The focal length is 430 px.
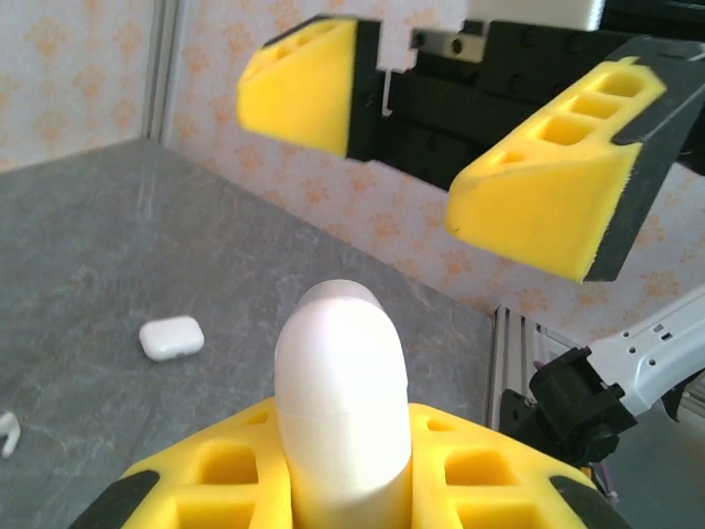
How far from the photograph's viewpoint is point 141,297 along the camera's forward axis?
488 mm

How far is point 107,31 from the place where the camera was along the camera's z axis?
0.653m

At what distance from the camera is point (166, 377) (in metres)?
0.418

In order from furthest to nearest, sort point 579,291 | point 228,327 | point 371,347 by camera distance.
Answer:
point 579,291
point 228,327
point 371,347

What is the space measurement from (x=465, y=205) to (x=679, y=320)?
1.311ft

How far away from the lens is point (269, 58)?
16.8 centimetres

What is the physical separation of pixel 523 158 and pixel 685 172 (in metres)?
0.664

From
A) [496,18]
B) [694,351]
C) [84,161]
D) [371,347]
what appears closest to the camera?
[371,347]

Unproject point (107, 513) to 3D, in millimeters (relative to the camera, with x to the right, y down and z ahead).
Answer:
(-30, 31, 54)

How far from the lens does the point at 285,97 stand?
0.167 m

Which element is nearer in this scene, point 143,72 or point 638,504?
point 638,504

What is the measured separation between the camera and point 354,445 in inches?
2.39

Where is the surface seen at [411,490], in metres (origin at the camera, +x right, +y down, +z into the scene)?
(0.010, 0.035, 0.066)

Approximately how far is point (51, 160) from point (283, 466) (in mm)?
739

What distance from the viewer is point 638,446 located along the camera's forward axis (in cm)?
58.9

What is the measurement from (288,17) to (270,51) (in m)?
0.593

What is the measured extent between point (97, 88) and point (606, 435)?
82.3 centimetres

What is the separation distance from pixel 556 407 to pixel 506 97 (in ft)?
1.157

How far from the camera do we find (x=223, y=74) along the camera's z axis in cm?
75.1

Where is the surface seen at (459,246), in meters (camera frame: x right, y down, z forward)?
(0.193, -0.033, 0.742)

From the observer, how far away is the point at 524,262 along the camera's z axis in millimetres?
103

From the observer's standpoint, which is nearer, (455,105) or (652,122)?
(652,122)

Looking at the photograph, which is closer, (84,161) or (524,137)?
(524,137)
